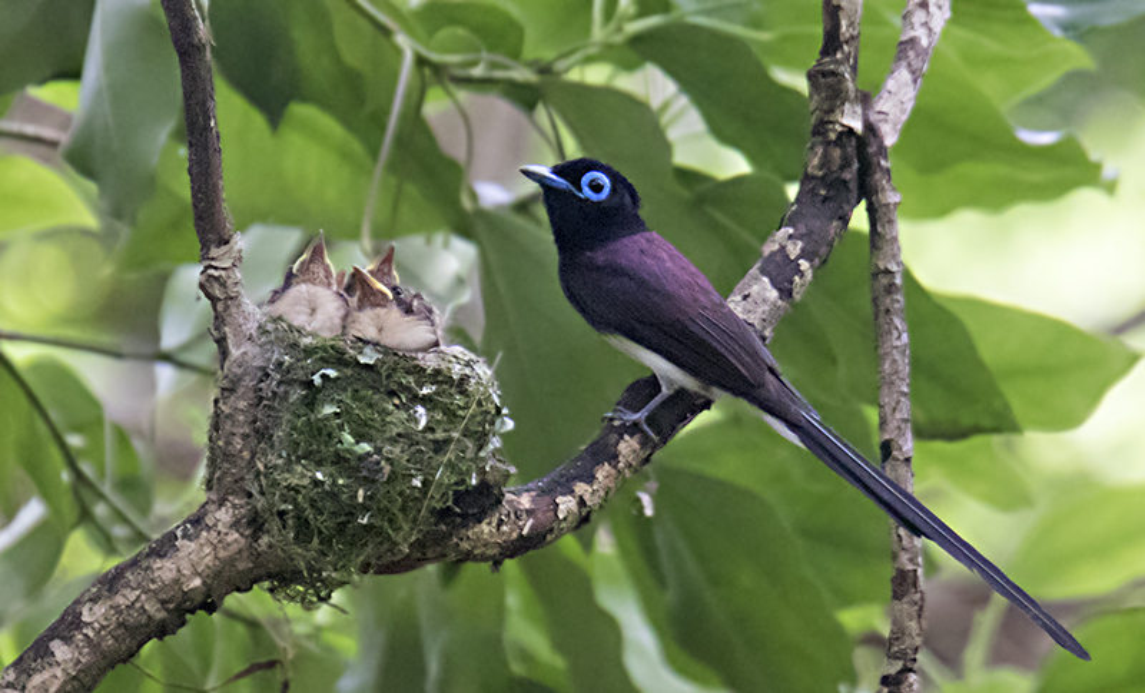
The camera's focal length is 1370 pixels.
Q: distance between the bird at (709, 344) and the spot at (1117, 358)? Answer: 199 millimeters
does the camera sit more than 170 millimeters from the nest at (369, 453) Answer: yes
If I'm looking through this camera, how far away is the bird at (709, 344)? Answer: 441 millimeters
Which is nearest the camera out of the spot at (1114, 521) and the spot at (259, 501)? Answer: the spot at (259, 501)
